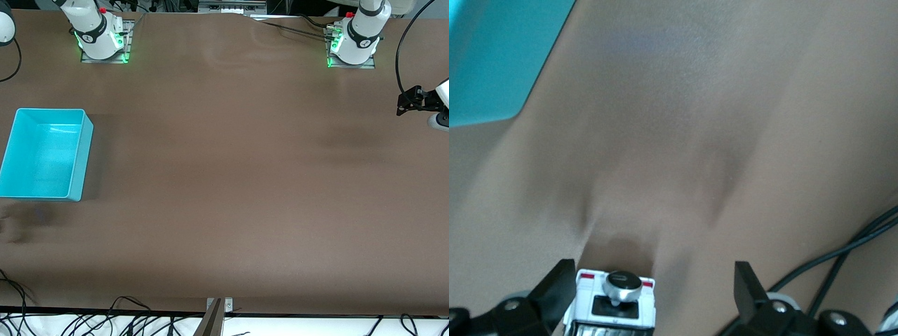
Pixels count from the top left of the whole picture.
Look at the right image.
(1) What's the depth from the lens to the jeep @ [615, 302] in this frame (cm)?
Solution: 15.7cm, roughly.
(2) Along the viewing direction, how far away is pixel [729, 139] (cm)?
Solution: Maybe 18.3cm.
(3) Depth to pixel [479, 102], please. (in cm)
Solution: Somewhere near 11.1cm.
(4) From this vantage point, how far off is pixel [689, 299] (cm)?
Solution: Depth: 19.6cm.
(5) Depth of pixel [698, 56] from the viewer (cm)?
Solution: Depth: 17.2cm.
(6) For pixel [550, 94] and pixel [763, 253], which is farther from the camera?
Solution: Pixel [763, 253], it's more distant.
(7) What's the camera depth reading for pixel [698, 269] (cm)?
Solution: Looks like 19.3cm.
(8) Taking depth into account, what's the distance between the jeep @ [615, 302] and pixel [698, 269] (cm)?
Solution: The distance is about 6.3cm.
